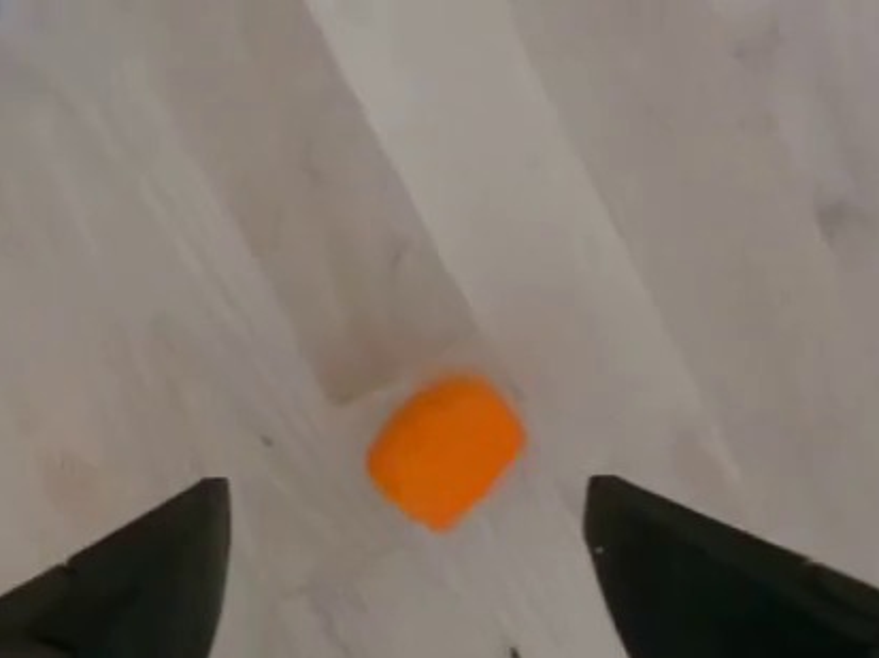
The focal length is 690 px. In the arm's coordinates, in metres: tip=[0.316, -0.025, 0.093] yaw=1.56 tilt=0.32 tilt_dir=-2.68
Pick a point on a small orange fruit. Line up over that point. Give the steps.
Small orange fruit: at (452, 439)
Where the gripper would land: (422, 440)
Gap right in the picture ≈ 0.007 m
Gap up in the picture ≈ 0.000 m
Picture right, in the arm's axes = (cos(yaw), sin(yaw)) = (cos(1.56), sin(1.56)) = (0.011, 1.000)
Picture up, in the arm's axes = (-sin(yaw), cos(yaw)) = (-1.000, 0.011)
Move = gap right × picture right + gap up × picture up = 0.007 × (0.011, 1.000) + 0.000 × (-1.000, 0.011) = (0.000, 0.007) m
Target = tip + move = (0.316, -0.025) + (0.000, 0.007) = (0.316, -0.018) m
Distance to move = √(0.000² + 0.007²) = 0.007 m
Already lined up (within 0.02 m)? 0.007 < 0.02, so yes
